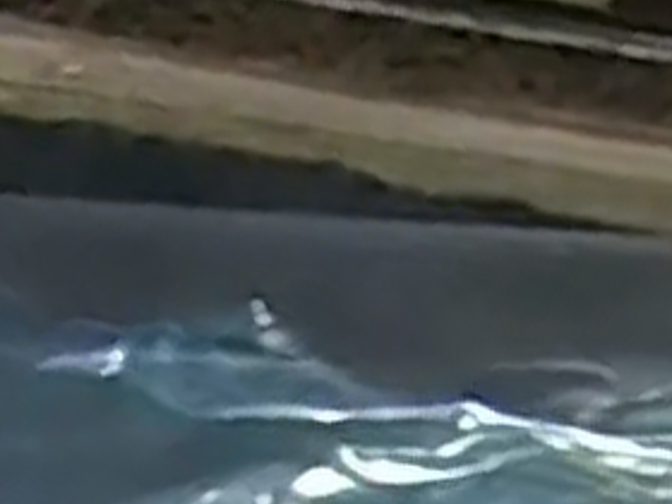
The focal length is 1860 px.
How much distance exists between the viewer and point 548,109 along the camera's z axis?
0.459 meters

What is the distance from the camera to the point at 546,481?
14.89 inches

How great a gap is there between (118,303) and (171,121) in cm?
7.7

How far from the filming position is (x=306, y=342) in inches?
15.91

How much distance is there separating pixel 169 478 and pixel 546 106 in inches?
5.55

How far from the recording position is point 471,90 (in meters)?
0.461

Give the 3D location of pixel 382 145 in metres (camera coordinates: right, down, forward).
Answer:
(0.012, -0.026, 0.459)

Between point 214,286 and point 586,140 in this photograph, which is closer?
point 214,286

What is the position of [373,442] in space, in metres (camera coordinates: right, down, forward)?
(0.008, 0.039, 0.388)

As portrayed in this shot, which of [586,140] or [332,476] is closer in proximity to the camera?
[332,476]

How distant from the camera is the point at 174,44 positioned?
0.486 metres

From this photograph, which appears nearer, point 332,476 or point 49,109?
point 332,476

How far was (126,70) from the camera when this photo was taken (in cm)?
48.1

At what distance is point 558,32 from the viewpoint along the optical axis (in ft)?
1.484

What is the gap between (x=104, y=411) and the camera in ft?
1.294

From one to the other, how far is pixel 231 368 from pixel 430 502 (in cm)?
5.4

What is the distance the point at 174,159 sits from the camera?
455 mm

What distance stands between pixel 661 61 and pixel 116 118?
136 millimetres

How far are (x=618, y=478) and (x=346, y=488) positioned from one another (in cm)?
5.5

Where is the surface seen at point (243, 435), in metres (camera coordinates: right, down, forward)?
(-0.019, 0.038, 0.389)
